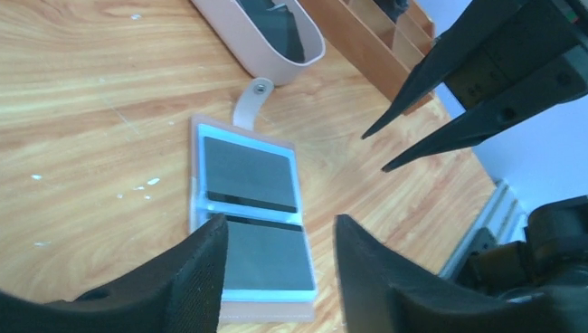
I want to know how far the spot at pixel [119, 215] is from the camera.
241 mm
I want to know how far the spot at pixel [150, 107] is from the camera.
294 mm
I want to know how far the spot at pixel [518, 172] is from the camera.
727 mm
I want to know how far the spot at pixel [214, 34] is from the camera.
382 mm
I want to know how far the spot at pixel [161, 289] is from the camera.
76 mm
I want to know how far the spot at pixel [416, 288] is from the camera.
79 mm
